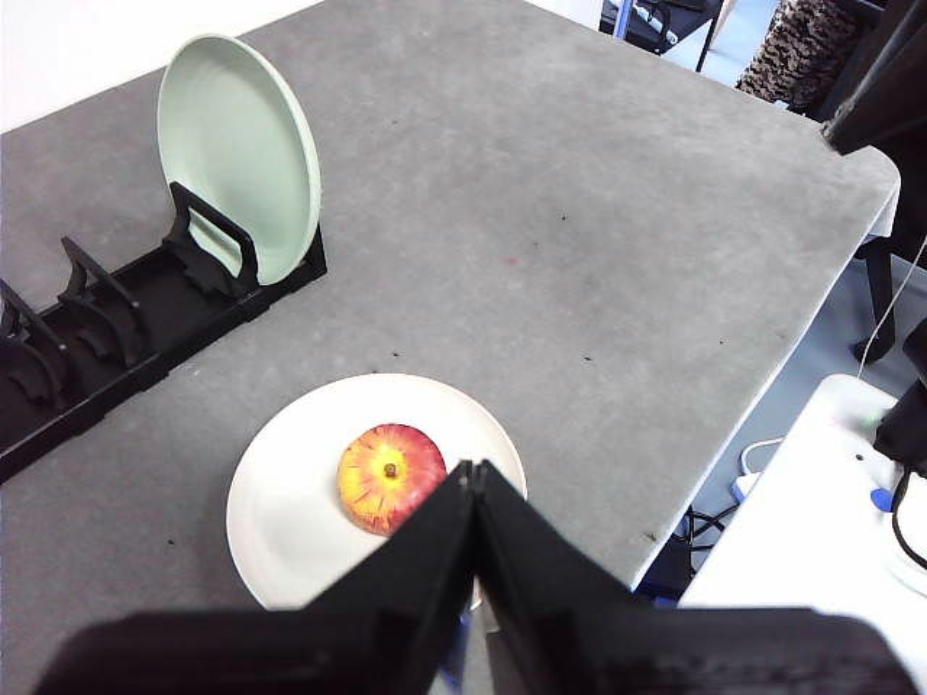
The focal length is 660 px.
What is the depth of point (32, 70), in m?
0.71
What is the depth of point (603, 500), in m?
0.48
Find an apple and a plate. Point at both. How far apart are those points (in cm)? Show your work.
Apple: at (391, 466), depth ≈ 46.8 cm
Plate: at (236, 141), depth ≈ 56.1 cm
Difference across the image ≈ 29.7 cm
Depth difference = 56.1 - 46.8 = 9.3 cm
Straight-line distance = √(difference across the image² + depth difference²) = √(29.7² + 9.3²) = 31.1 cm
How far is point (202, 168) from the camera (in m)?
0.59
